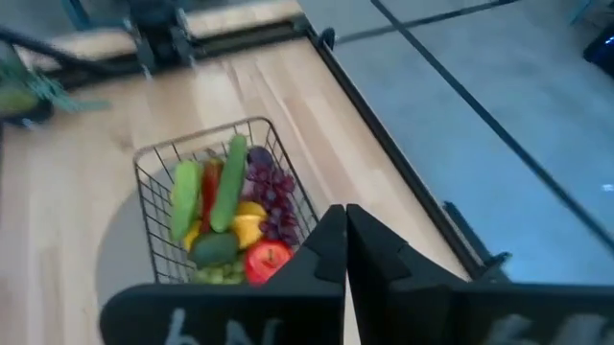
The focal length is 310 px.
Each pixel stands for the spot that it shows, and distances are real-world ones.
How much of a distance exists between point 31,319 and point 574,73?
10.076 feet

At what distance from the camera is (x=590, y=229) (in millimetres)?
1541

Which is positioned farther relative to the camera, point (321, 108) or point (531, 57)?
point (531, 57)

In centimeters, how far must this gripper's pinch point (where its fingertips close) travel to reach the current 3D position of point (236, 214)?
39.9

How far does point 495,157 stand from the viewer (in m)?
1.75

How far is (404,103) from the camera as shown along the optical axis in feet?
6.34

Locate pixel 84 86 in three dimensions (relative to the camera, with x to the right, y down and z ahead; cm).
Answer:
(-50.3, -19.7, 70.5)

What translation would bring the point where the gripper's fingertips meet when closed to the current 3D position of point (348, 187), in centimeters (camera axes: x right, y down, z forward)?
(7.6, 1.0, 50.5)

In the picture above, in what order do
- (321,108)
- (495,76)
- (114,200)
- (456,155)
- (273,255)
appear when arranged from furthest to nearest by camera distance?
1. (495,76)
2. (456,155)
3. (321,108)
4. (114,200)
5. (273,255)

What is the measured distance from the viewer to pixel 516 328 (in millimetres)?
35

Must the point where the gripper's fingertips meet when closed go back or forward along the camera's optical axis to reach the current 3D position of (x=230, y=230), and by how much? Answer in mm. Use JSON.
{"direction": "forward", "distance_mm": 359}

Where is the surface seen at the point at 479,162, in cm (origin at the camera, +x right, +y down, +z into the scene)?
(97.2, -5.8, 172.2)

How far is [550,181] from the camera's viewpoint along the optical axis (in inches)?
66.18

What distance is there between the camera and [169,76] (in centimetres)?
74.0

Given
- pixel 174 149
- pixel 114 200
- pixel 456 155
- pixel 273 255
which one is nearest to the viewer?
pixel 273 255

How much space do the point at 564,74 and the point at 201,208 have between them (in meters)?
2.75

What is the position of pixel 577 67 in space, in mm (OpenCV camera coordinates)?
(1992, -770, 2246)

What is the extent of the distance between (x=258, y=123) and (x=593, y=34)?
3.19m

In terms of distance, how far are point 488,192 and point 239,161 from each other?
5.094ft

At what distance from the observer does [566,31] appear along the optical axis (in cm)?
250.1

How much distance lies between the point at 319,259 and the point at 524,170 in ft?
6.72

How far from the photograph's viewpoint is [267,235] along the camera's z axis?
0.48 metres

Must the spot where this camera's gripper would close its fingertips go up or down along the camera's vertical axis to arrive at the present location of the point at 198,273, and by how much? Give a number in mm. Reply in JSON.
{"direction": "down", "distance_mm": 132}

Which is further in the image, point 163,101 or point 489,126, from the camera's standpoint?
point 489,126

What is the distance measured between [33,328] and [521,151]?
214.8cm

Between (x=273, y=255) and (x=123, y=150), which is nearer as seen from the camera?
(x=273, y=255)

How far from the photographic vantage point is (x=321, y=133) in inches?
26.84
